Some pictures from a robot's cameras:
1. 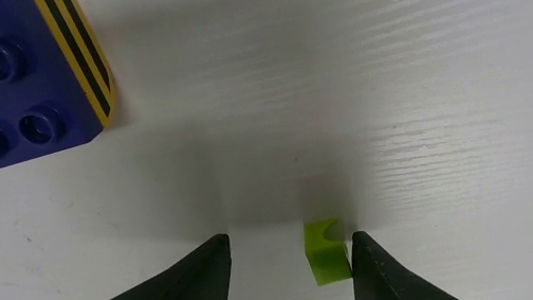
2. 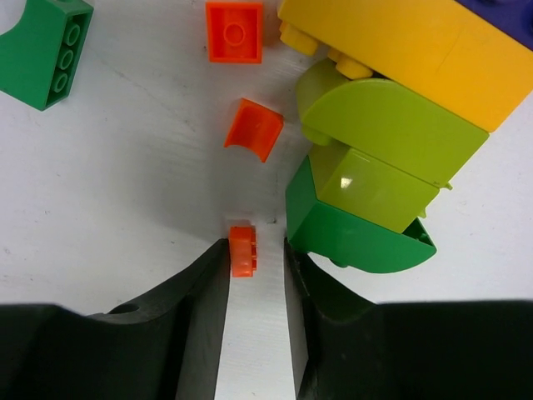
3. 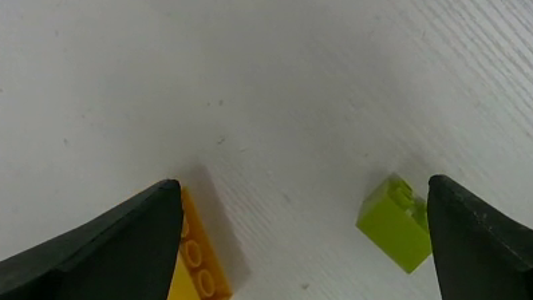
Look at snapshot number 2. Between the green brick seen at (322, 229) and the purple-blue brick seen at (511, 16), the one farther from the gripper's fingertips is the purple-blue brick.
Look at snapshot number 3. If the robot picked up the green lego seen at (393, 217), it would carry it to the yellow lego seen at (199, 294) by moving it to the left in the frame.
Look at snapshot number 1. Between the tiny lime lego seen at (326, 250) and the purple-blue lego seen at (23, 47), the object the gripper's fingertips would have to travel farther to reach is the purple-blue lego.
